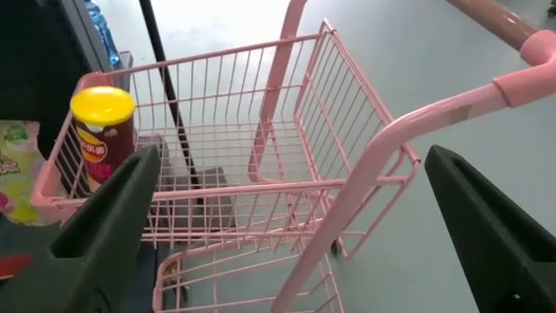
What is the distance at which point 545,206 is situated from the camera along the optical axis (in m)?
1.359

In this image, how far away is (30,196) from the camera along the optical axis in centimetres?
58.8

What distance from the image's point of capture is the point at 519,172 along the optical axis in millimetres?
1468

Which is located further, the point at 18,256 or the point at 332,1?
the point at 332,1

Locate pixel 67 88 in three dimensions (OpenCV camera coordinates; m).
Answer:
(-0.434, -0.140, 0.701)

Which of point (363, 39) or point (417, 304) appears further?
point (363, 39)

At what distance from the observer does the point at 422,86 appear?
191.7 centimetres

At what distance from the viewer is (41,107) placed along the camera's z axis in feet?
2.353

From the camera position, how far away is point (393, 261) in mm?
1128

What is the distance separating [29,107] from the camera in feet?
2.333

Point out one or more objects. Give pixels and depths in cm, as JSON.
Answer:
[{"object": "maroon can", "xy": [105, 127], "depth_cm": 38.3}, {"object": "cart", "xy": [551, 57], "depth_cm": 32.7}]

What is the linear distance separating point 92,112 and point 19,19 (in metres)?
0.384

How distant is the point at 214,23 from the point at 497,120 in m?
1.760

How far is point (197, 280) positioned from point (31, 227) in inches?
18.55

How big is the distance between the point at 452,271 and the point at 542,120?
103.8 cm

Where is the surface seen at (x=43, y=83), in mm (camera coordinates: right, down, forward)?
(-470, -147, 683)

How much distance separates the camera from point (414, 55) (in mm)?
2115
